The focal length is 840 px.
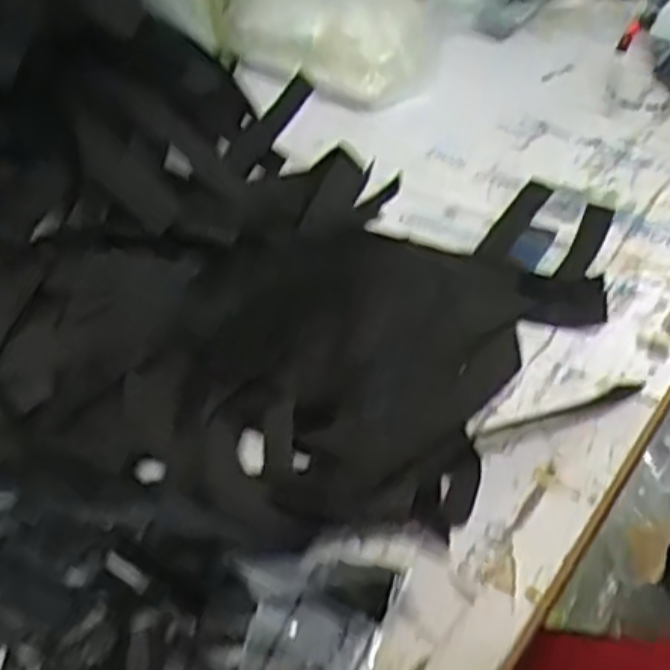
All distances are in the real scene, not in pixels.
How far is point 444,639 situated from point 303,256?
28.0 centimetres

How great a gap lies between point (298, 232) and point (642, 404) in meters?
0.260

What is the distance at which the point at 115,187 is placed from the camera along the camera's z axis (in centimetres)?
54.7

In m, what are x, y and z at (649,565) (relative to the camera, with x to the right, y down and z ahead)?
(0.312, 0.229, 0.831)

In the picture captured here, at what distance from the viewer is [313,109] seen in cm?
83.0

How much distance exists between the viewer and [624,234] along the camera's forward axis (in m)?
0.678

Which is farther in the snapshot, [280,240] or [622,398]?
[280,240]

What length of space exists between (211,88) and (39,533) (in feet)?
1.061

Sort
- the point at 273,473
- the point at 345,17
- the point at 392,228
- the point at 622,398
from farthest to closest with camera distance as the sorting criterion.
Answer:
1. the point at 345,17
2. the point at 392,228
3. the point at 622,398
4. the point at 273,473

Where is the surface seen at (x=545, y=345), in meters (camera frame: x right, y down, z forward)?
(0.144, 0.007, 0.573)

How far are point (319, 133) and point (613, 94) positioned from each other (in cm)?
29.0

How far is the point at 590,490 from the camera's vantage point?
0.487 meters

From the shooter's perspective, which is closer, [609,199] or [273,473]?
[273,473]

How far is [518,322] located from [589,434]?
9.7cm

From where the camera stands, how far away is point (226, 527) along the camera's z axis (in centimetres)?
42.7

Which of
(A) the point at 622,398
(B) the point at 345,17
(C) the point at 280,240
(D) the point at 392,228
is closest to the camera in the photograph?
(A) the point at 622,398

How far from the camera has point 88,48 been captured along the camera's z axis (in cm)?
53.6

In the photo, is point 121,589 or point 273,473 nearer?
point 121,589

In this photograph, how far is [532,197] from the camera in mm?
678

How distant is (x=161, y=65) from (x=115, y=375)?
0.702 feet

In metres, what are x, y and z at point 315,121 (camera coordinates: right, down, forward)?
(-0.019, -0.211, 0.833)

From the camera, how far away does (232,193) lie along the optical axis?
1.951 feet

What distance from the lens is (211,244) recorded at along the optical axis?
560 millimetres
